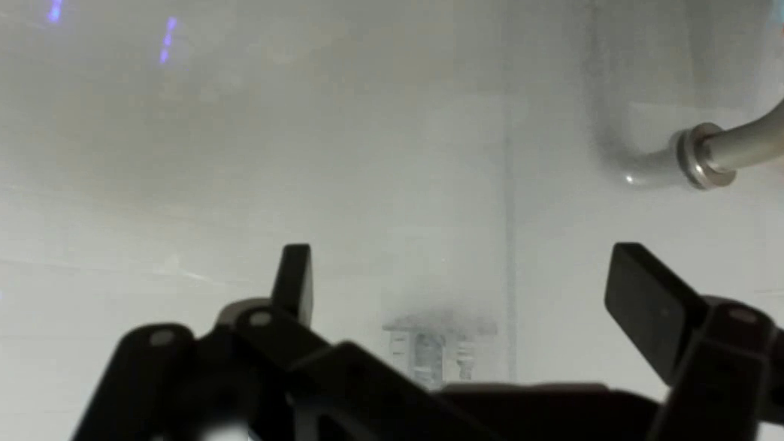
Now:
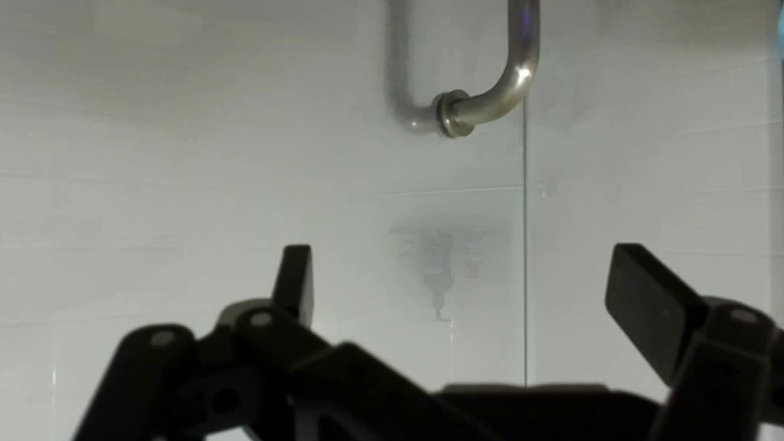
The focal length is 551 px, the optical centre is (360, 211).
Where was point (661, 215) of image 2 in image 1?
hidden
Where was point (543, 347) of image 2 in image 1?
out of view
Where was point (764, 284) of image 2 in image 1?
hidden
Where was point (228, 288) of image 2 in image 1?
hidden
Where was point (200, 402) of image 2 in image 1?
on the gripper
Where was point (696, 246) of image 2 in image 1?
hidden
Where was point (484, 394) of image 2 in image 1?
on the gripper
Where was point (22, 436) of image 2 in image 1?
out of view
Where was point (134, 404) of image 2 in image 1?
on the gripper
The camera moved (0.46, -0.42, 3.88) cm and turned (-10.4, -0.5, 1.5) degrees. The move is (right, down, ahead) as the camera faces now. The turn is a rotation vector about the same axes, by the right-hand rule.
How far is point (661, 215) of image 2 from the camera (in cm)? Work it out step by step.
Match in image 1: hidden, so can't triangulate
Depth by eye ≈ 57.7 cm
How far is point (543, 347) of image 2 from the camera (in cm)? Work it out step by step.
Match in image 1: out of view, so can't triangulate
Depth by eye ≈ 64.6 cm
